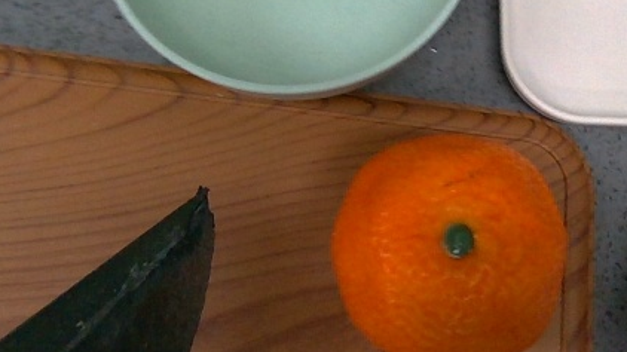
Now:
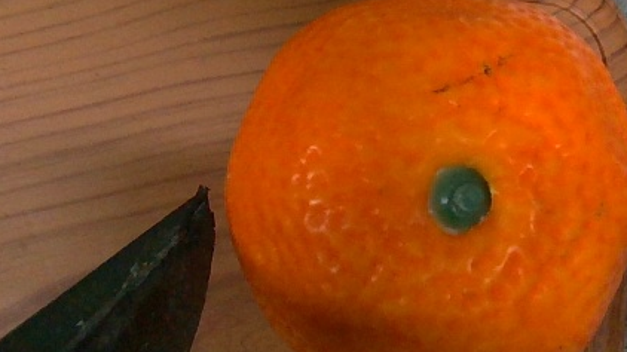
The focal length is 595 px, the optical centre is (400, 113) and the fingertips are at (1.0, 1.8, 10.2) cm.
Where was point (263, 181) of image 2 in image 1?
[356, 233]
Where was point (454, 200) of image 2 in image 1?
[455, 241]
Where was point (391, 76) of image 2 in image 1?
[422, 178]
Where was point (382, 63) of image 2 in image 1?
[418, 171]
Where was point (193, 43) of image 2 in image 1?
[299, 165]
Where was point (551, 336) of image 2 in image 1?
[509, 317]
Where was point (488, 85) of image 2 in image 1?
[472, 182]
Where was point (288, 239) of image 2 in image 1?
[370, 262]
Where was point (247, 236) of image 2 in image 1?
[346, 264]
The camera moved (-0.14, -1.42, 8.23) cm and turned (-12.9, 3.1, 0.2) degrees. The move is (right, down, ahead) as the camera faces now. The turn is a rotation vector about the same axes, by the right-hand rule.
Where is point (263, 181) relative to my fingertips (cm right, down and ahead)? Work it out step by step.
In image 1: (356, 233)
Lens distortion: small
With the camera's turn undone = (356, 233) rotated by (12.9, -3.1, -0.2) degrees = (325, 98)
Parallax in y = 98 - 181 = -83 px
Pixels from centre = 98 - 113 = -15 px
Depth = (focal length * move down - pixels from centre * move ahead) / parallax = (595 * (-1.42) - (-15) * 8.23) / (-83) = (-844.9 - (-123.45)) / (-83) = -721.45 / (-83) = 8.7 cm
Right of the camera = (x - centre x) * depth / focal length = (263 - 400) * 8.7 / 595 = -2.0 cm
Down from the camera = (y - centre y) * depth / focal length = (181 - 113) * 8.7 / 595 = 1.0 cm
Offset = (right, down, depth) - fingertips = (-2.0, 1.0, 8.7) - (1.0, 1.8, 10.2) = (-3.0, -0.8, -1.5) cm
Is that point where the fingertips would close? maybe
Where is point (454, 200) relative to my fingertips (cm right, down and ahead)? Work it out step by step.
In image 1: (455, 241)
Lens distortion: small
With the camera's turn undone = (455, 241) rotated by (12.9, -3.1, -0.2) degrees = (422, 105)
Parallax in y = 105 - 200 = -95 px
Pixels from centre = 105 - 113 = -8 px
Depth = (focal length * move down - pixels from centre * move ahead) / parallax = (595 * (-1.42) - (-8) * 8.23) / (-95) = (-844.9 - (-65.84)) / (-95) = -779.06 / (-95) = 8.2 cm
Right of the camera = (x - centre x) * depth / focal length = (454 - 400) * 8.2 / 595 = 0.7 cm
Down from the camera = (y - centre y) * depth / focal length = (200 - 113) * 8.2 / 595 = 1.2 cm
Offset = (right, down, depth) - fingertips = (0.7, 1.2, 8.2) - (1.0, 1.8, 10.2) = (-0.3, -0.6, -2.0) cm
Is that point where the fingertips would close? maybe
